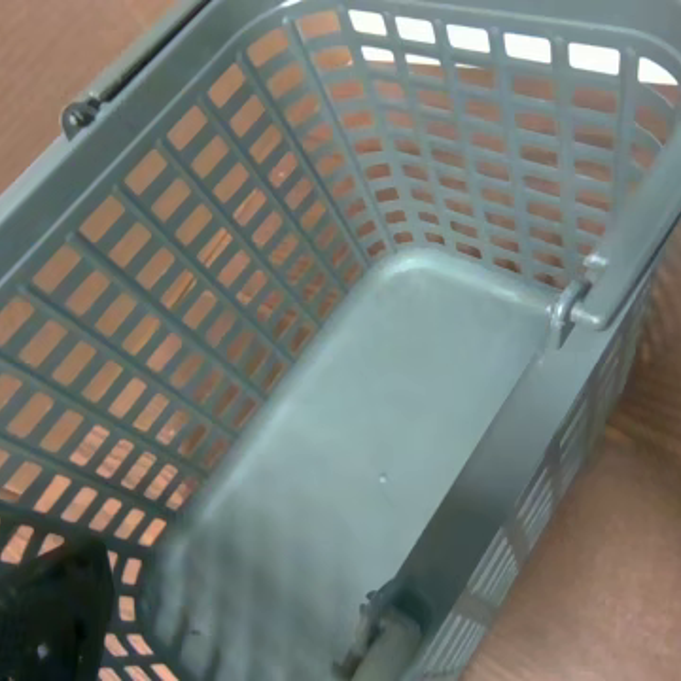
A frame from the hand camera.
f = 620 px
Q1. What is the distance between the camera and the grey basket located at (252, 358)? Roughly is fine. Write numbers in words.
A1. Forty-seven centimetres

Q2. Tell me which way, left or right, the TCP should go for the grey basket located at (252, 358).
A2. Left

